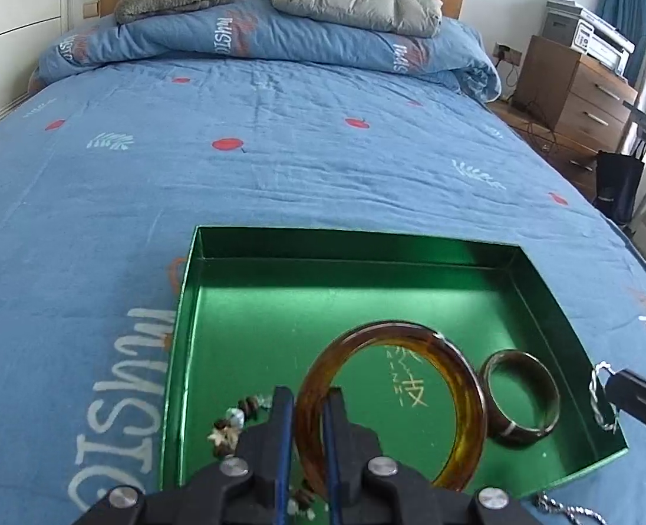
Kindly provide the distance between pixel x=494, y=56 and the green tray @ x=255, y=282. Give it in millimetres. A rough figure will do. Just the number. 1839
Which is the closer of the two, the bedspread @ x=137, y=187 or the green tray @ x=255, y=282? green tray
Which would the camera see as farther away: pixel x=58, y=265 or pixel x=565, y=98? pixel x=565, y=98
